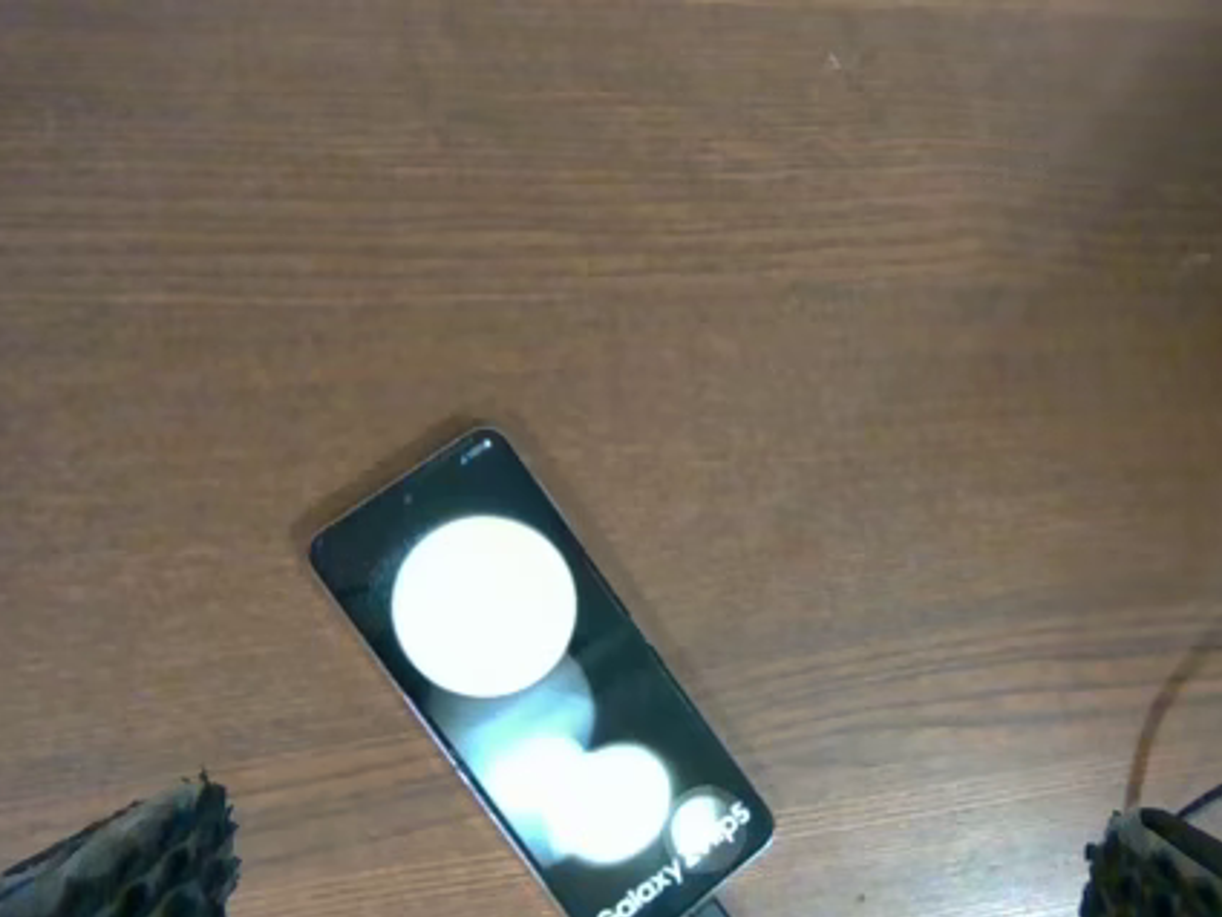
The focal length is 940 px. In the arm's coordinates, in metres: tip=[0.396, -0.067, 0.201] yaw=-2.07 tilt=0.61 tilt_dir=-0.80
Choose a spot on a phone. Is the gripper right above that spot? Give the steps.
Phone: at (511, 647)
Spot straight below the gripper: (548, 704)
Offset right in the image ≈ -0.012 m
Offset up in the image ≈ 0.018 m
Image right, in the arm's axes = (cos(yaw), sin(yaw)) = (cos(-2.07), sin(-2.07)) = (-0.479, -0.878)
Image up, in the arm's axes = (-sin(yaw), cos(yaw)) = (0.878, -0.479)
Move = offset right · image right + offset up · image up = -0.012 · (-0.479, -0.878) + 0.018 · (0.878, -0.479) = (0.022, 0.002) m
Target = tip + move = (0.396, -0.067) + (0.022, 0.002) = (0.418, -0.065) m
Length of the move = √(0.022² + 0.002²) = 0.022 m
Lined up (within 0.02 m)? 0.022 ≥ 0.02, so no
